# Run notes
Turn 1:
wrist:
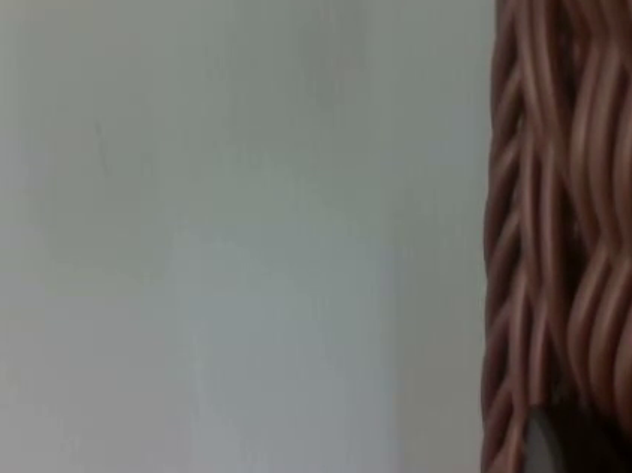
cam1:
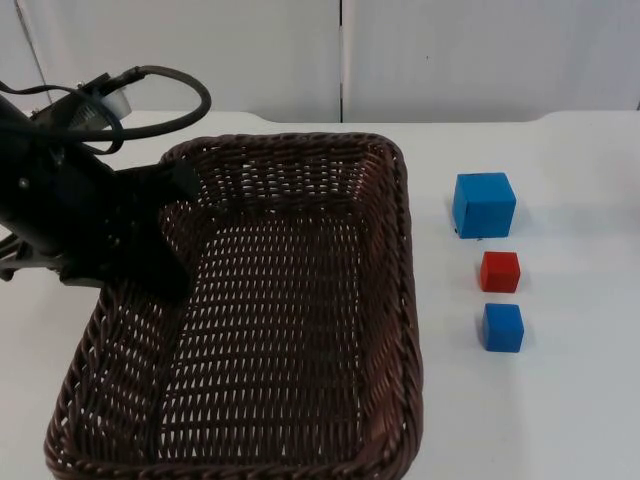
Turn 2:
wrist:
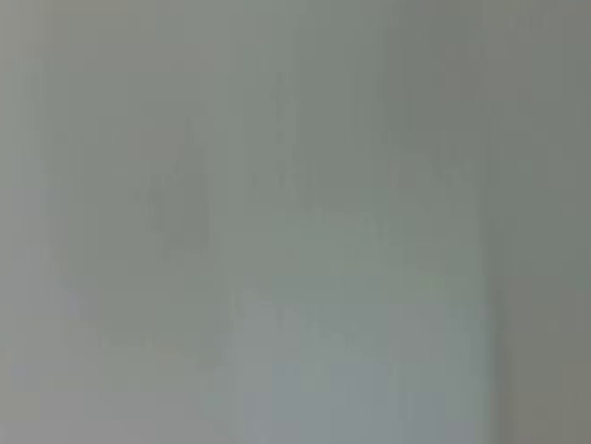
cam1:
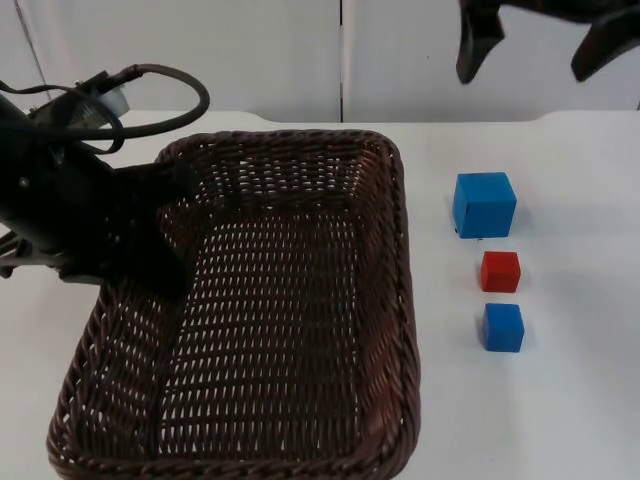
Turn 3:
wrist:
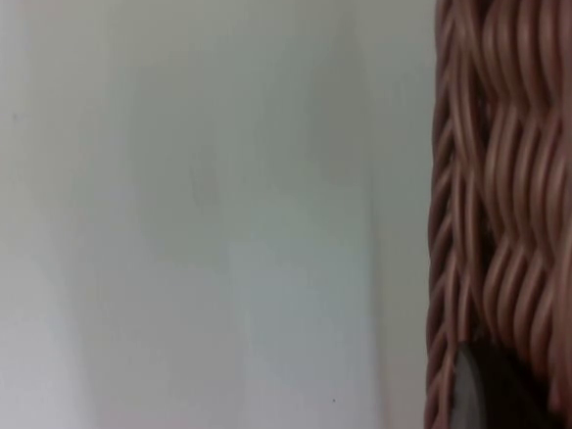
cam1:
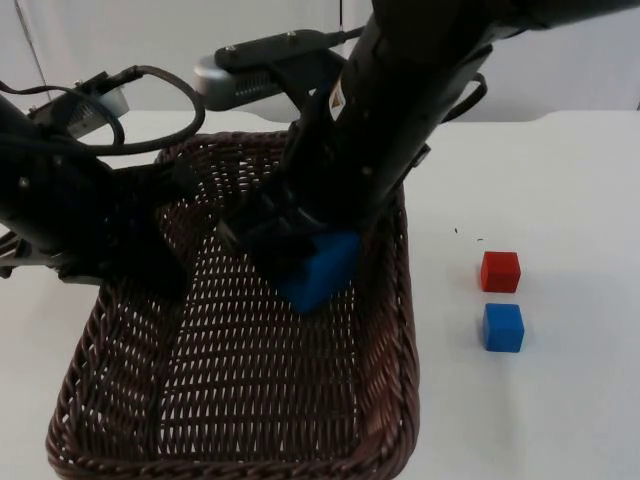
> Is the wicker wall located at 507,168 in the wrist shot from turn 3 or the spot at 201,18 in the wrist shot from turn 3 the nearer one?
The wicker wall located at 507,168 in the wrist shot from turn 3
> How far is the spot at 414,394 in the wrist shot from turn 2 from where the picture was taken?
About 220 mm
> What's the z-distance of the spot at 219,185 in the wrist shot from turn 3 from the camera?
About 200 mm
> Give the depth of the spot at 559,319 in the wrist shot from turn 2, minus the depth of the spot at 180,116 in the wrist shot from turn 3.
41 mm
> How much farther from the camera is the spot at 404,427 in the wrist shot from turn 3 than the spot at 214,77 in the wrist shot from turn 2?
49 mm
